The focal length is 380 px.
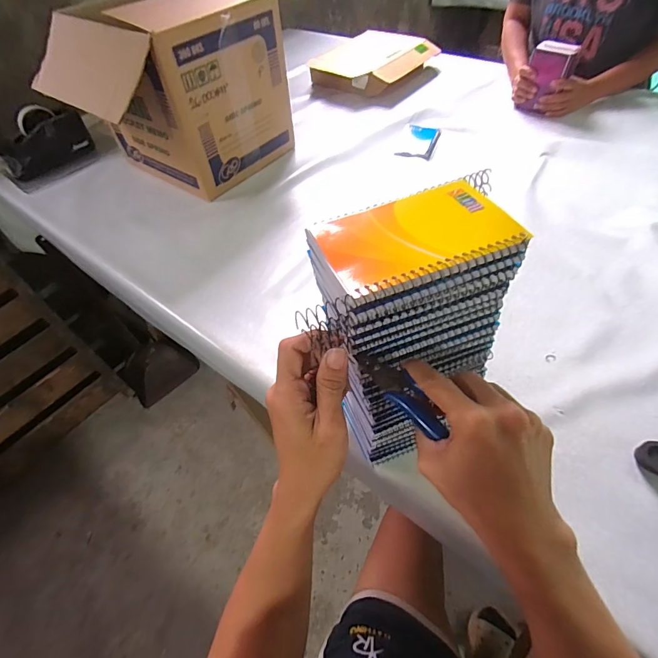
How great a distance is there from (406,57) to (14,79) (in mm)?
1035

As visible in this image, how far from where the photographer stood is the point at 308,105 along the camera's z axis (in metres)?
1.068

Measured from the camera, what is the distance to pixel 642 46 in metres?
0.900

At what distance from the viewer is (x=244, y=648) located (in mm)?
285

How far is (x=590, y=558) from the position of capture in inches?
14.91

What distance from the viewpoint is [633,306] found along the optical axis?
574 mm

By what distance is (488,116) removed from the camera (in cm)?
94.7

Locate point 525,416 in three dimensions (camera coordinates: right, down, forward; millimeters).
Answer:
(119, 53, 233)

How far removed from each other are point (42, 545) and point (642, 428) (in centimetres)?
149.1

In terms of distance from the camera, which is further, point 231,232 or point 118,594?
point 118,594

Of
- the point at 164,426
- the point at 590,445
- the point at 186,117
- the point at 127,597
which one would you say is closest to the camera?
the point at 590,445

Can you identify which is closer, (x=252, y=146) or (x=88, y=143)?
(x=252, y=146)

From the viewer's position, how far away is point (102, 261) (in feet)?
2.288

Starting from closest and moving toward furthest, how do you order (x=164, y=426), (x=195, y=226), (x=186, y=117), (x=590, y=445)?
(x=590, y=445) < (x=186, y=117) < (x=195, y=226) < (x=164, y=426)

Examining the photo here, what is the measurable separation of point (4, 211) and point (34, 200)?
0.236 m

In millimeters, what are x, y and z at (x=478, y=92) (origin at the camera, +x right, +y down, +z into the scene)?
(401, -636, 1031)

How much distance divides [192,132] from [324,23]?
1.322 m

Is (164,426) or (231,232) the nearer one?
(231,232)

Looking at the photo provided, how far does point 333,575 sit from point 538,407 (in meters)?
0.870

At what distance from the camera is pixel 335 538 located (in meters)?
1.118

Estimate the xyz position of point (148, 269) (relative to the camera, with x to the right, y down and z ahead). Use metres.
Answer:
(-0.314, -0.103, 0.668)

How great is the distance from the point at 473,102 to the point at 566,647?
111.7cm

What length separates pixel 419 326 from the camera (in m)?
0.293
